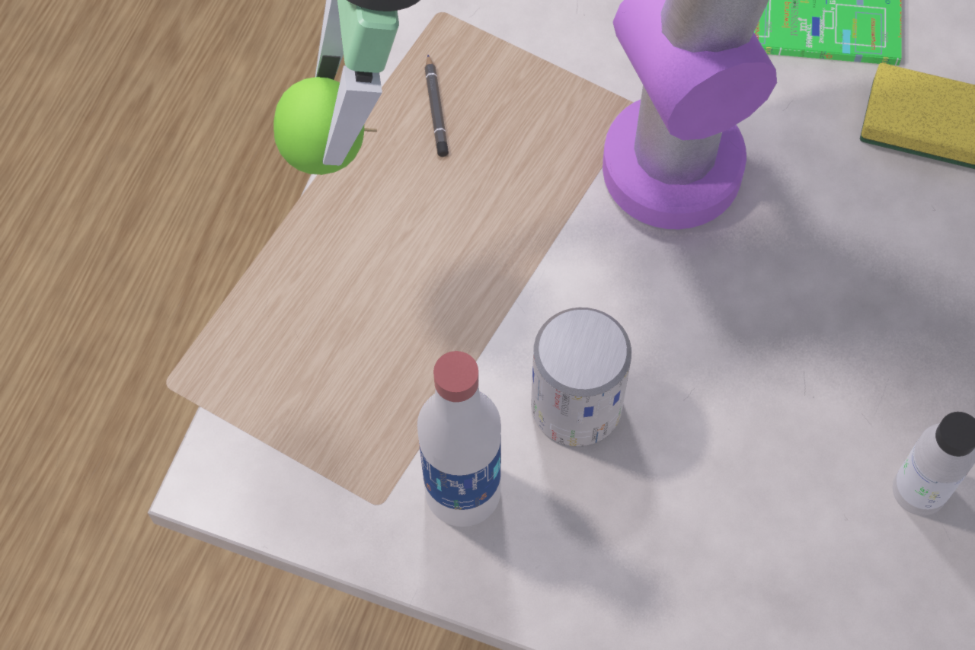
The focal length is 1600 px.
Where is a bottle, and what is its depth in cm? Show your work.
Location: (460, 444)
Endpoints: (419, 438), (500, 438)
Apparent size = 500 − 419 = 81 px
Physical size ≈ 5.8 cm
Distance = focal length × physical size / apparent size = 1600 × 5.8 / 81 = 114.6 cm
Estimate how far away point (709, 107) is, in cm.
121.8
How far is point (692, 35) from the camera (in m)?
1.176
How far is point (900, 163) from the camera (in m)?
1.400
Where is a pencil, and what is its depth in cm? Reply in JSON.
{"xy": [436, 108], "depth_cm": 141.6}
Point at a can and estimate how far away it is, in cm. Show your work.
Location: (580, 376)
Endpoints: (533, 374), (627, 379)
Apparent size = √((627 − 533)² + (379 − 374)²) = 94 px
Physical size ≈ 7.1 cm
Distance = focal length × physical size / apparent size = 1600 × 7.1 / 94 = 120.9 cm
